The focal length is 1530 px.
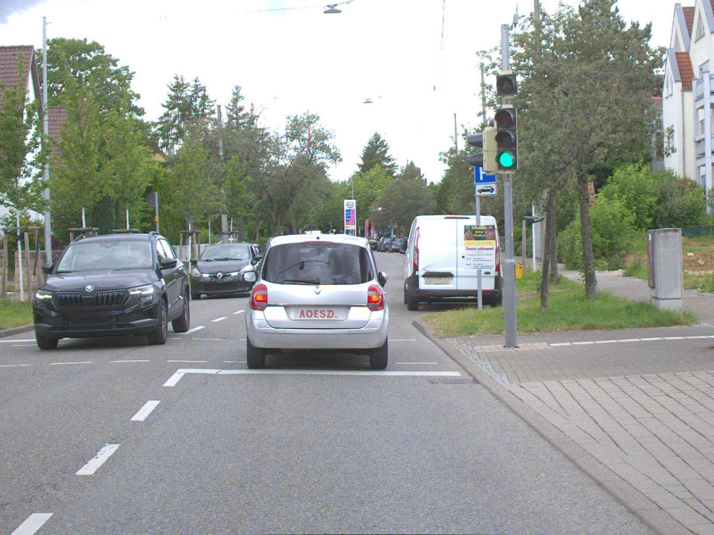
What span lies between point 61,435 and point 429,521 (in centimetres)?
458

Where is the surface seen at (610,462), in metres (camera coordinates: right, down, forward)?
(1.77, 1.35, 10.66)

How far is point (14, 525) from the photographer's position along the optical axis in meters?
8.41

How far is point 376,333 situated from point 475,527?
28.1 ft

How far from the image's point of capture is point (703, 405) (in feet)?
44.7

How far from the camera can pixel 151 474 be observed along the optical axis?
1020cm

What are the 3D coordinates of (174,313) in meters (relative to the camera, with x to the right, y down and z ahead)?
(-2.58, 0.64, 21.59)

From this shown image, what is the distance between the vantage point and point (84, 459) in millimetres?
10865

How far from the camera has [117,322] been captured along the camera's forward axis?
2139 centimetres

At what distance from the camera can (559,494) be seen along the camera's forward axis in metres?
9.58

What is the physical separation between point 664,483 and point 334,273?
780 cm

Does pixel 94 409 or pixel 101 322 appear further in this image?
pixel 101 322

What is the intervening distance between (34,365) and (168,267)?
4177 mm

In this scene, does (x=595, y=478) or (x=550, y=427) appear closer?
(x=595, y=478)

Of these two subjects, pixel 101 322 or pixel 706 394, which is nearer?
pixel 706 394

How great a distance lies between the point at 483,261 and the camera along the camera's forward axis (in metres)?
29.0

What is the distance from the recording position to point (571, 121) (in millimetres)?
25928

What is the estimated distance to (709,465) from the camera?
33.9ft

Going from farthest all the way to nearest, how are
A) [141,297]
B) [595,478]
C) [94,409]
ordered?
[141,297] → [94,409] → [595,478]

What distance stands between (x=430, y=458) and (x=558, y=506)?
201cm

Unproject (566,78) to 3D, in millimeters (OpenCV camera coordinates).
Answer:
(4028, -3626, 29444)

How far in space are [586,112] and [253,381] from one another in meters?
11.2

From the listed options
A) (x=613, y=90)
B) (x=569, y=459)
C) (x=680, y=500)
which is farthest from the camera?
(x=613, y=90)
